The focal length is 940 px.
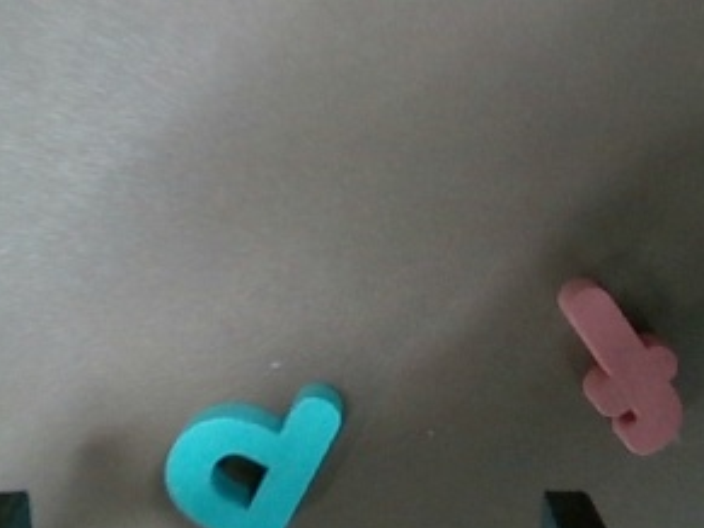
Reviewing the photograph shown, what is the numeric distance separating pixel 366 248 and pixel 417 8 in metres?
0.046

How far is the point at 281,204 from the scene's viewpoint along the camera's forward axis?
17.7cm

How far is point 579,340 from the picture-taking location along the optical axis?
183 millimetres

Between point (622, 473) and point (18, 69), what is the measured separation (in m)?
0.139

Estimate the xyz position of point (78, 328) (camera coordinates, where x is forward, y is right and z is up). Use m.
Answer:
(0.179, -0.052, -0.012)

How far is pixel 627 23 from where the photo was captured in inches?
6.84

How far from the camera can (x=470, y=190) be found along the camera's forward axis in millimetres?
178

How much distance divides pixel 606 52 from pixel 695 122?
0.072 feet

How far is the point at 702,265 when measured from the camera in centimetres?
18.2

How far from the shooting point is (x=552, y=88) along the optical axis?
0.175 meters

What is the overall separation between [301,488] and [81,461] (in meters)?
0.043

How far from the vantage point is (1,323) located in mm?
178

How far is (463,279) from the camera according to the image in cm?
18.1

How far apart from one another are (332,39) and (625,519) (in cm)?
10.9

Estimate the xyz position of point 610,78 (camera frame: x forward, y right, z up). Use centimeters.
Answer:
(17.5, 4.9, 3.5)

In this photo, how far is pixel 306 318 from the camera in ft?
0.593

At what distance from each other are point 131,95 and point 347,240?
0.160 feet

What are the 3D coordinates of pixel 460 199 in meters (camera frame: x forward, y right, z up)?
(0.178, 0.021, 0.012)
